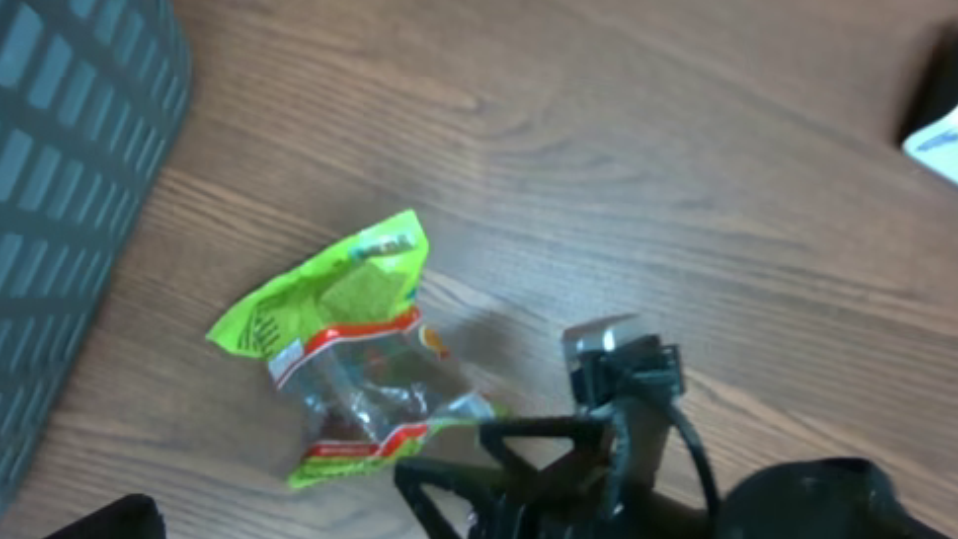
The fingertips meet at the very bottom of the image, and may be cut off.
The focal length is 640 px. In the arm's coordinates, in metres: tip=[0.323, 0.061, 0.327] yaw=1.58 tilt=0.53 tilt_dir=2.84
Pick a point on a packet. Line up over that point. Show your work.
Packet: at (334, 328)
Going straight down, the gripper lands at: (404, 386)
Gap right in the image ≈ -0.040 m
Gap up in the image ≈ 0.033 m
Image right, in the arm's axes = (cos(yaw), sin(yaw)) = (cos(1.58), sin(1.58)) = (-0.009, 1.000)
Image up, in the arm's axes = (-sin(yaw), cos(yaw)) = (-1.000, -0.009)
Move = gap right × image right + gap up × image up = -0.040 × (-0.009, 1.000) + 0.033 × (-1.000, -0.009) = (-0.033, -0.040) m
New position = tip + move = (0.323, 0.061) + (-0.033, -0.040) = (0.290, 0.021) m
Length of the move = √((-0.033)² + (-0.040)²) = 0.052 m
Lined up already (within 0.02 m)? 0.052 ≥ 0.02, so no
